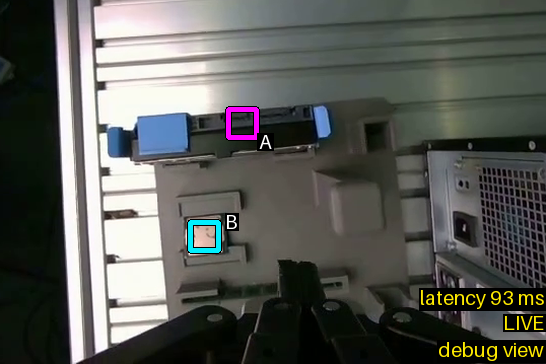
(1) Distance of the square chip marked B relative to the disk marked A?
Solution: Around 17.0cm.
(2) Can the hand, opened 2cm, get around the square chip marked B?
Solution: No
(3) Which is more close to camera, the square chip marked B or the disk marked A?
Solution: The disk is in front.
